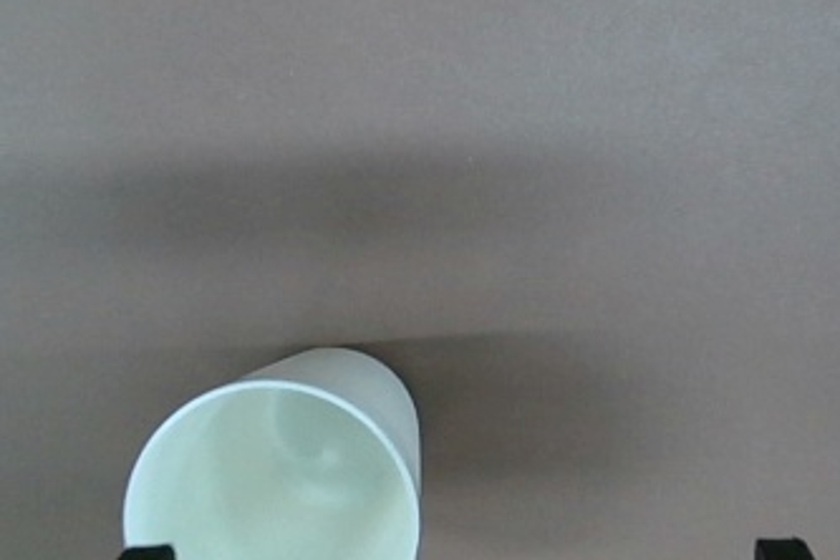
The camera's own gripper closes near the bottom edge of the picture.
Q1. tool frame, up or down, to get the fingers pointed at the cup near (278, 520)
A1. Down.

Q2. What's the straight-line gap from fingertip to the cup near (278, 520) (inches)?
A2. About 6.2 in.

